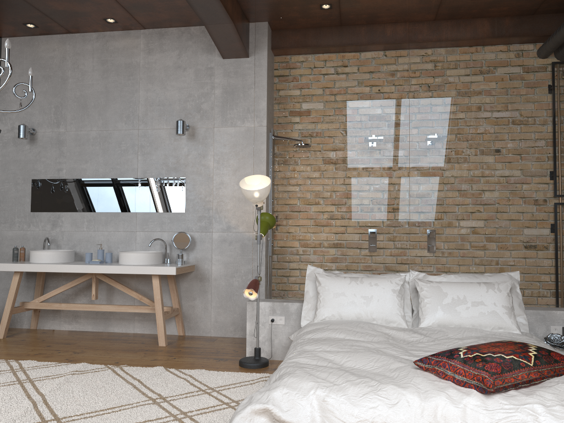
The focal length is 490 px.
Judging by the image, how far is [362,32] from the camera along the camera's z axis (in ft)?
14.6

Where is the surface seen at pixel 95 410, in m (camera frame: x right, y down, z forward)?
(-1.13, 1.20, 2.96)

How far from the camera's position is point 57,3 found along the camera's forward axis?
4.87m

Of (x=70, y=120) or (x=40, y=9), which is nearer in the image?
(x=40, y=9)

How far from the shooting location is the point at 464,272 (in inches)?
166

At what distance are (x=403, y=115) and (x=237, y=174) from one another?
1837mm

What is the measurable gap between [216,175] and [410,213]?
2105mm

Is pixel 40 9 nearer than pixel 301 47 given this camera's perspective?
No

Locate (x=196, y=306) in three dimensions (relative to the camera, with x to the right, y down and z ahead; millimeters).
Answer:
(-914, 1014, 5215)

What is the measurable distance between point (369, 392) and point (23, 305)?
14.4 feet

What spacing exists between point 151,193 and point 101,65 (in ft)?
5.17

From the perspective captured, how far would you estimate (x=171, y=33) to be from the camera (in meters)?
5.41

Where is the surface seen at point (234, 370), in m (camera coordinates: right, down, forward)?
(-0.38, 1.26, 3.89)

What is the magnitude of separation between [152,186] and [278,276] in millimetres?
1866

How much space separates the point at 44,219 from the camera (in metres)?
5.54

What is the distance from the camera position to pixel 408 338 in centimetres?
332

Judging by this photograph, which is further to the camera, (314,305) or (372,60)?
(372,60)

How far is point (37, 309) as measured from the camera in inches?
215

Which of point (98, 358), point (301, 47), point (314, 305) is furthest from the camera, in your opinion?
point (301, 47)

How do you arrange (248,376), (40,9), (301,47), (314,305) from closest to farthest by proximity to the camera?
1. (248,376)
2. (314,305)
3. (301,47)
4. (40,9)

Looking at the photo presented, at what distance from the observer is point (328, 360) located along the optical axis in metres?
2.71

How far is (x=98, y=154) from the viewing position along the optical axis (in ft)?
18.0

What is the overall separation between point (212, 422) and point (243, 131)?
3184mm
